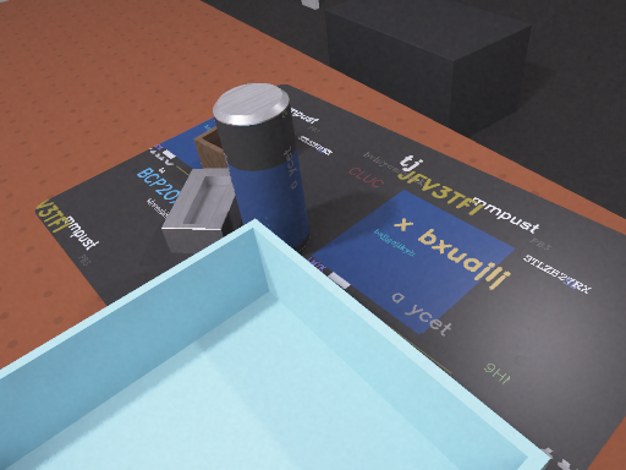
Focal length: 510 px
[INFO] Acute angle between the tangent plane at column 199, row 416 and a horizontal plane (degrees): 0
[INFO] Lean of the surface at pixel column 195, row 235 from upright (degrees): 1
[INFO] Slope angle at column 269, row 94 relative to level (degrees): 0
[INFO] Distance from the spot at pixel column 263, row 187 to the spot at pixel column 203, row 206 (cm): 10.8
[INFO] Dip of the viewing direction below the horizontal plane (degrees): 43
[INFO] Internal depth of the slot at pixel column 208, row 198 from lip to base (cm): 1.0
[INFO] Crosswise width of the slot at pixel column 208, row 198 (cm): 2.6
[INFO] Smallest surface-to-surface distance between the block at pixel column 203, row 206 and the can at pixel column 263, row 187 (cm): 1.4
